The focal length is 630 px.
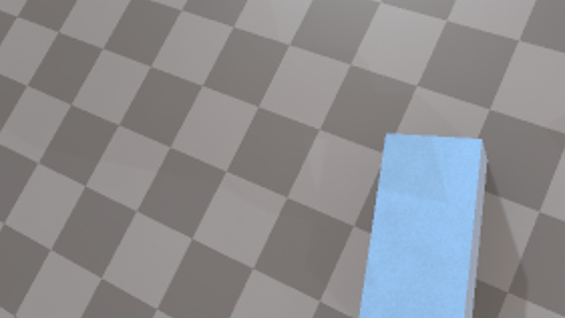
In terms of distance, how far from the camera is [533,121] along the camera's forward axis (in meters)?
0.194

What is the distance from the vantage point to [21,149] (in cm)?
26.9

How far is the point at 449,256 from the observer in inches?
6.76

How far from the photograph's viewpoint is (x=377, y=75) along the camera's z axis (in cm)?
21.9

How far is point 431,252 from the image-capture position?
0.174 m

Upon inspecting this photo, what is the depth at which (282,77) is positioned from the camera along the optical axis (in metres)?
0.234

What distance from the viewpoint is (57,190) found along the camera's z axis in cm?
25.6

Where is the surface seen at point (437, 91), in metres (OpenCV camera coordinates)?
(0.053, -0.023, 0.209)

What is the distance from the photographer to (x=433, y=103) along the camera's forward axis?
20.8 centimetres

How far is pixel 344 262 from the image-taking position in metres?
0.204
